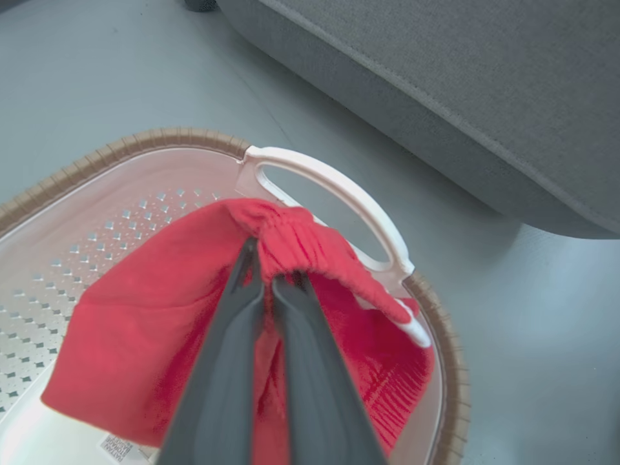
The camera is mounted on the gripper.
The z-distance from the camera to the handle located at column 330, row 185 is 16.6 centimeters.
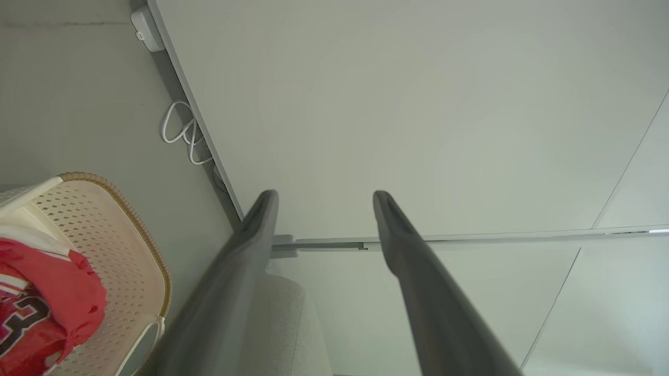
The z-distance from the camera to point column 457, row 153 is 70.7 centimeters.
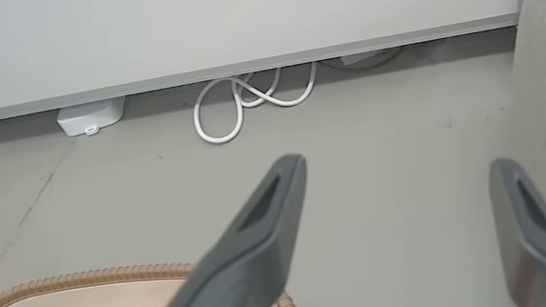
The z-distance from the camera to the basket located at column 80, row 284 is 42.0 centimeters.
